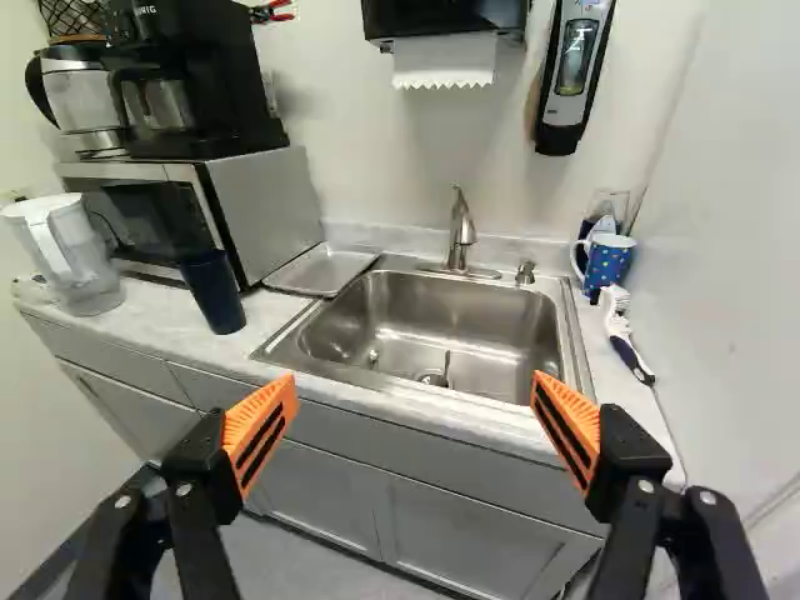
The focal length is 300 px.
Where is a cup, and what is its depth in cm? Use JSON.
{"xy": [213, 294], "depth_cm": 58.0}
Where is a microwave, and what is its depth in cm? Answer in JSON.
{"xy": [259, 208], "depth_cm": 74.5}
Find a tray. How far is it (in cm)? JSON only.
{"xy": [320, 269], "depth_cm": 90.8}
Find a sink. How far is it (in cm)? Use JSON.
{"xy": [438, 313], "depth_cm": 90.1}
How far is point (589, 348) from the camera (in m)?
0.584
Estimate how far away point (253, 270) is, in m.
0.760
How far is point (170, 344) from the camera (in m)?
0.619
